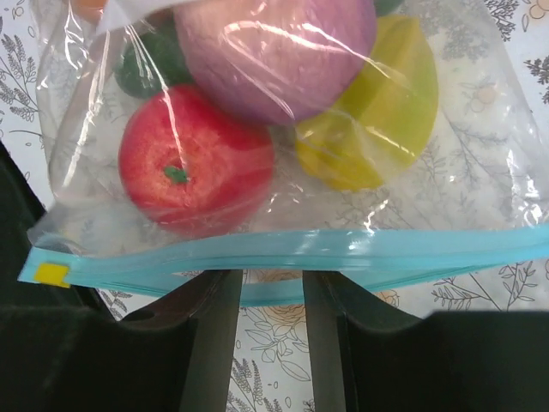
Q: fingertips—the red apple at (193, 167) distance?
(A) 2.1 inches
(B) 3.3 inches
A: (A)
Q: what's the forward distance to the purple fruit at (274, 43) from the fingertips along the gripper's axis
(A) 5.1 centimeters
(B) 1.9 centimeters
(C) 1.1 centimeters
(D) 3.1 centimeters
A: (A)
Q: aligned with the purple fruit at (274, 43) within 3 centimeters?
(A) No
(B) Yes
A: (A)
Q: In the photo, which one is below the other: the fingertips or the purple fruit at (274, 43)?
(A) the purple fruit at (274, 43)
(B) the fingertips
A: (B)
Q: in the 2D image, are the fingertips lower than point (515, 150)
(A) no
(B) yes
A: (B)
